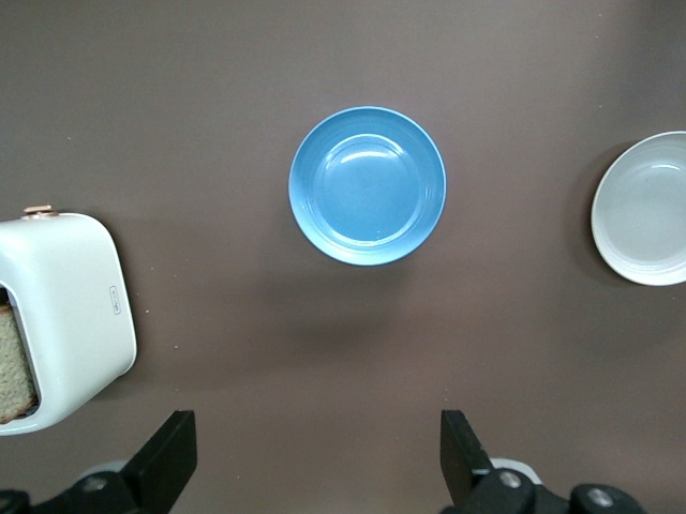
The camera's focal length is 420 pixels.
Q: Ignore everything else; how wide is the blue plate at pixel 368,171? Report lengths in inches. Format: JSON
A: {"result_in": 7.7}
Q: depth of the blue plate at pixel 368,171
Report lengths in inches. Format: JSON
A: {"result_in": 21.2}
